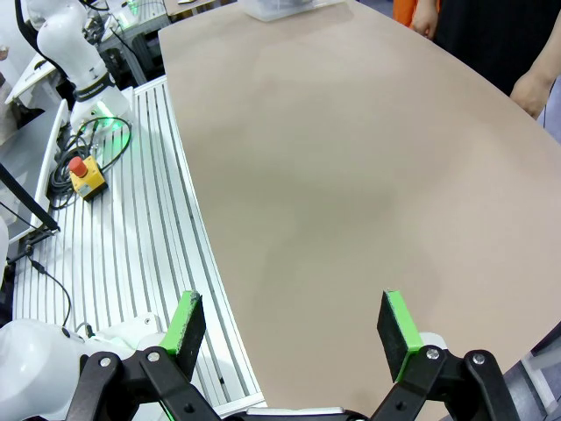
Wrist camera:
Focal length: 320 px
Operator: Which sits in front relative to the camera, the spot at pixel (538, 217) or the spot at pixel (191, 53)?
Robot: The spot at pixel (538, 217).
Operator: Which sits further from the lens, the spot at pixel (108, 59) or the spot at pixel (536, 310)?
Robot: The spot at pixel (108, 59).
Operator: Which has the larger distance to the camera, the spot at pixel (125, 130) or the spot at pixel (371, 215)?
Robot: The spot at pixel (125, 130).
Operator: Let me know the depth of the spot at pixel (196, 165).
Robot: About 18.5 inches.
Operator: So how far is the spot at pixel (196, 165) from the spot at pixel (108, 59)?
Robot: About 92.1 inches.
